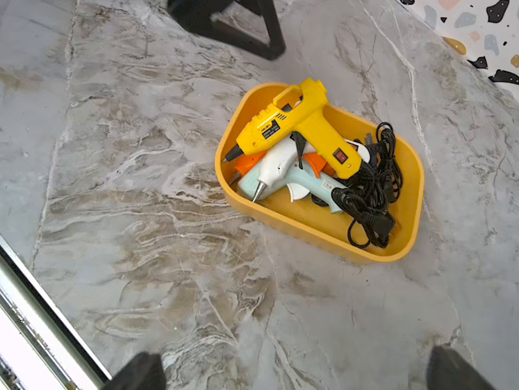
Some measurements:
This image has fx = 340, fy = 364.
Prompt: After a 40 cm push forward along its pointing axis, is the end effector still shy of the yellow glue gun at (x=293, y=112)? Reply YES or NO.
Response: NO

